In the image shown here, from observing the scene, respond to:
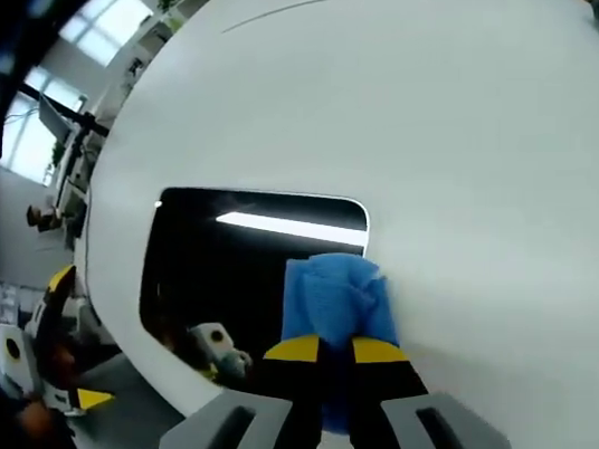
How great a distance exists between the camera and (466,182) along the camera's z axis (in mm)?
117

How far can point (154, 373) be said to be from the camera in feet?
0.64

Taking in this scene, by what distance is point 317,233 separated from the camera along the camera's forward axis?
5.62 inches

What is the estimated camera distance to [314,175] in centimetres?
16.0

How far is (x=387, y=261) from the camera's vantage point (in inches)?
5.02

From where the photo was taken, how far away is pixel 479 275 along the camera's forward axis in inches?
4.04

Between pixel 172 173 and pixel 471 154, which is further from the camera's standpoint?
pixel 172 173

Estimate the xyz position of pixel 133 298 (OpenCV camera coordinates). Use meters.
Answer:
(-0.212, 0.090, 0.232)

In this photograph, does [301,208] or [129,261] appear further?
[129,261]

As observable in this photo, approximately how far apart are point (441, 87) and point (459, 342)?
0.18 meters

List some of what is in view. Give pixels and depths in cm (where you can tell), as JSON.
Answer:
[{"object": "blue cloth", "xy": [335, 298], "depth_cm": 9.9}, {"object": "mirror", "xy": [231, 270]}]

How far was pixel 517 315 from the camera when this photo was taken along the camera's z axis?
0.279 ft

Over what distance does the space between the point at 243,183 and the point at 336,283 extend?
12.1 centimetres

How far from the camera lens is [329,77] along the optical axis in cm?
17.9

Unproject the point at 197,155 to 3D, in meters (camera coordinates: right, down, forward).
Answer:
(-0.109, -0.072, 0.225)

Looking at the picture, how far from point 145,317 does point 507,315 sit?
319 mm

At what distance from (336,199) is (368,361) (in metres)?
0.10

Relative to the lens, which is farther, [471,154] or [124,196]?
[124,196]
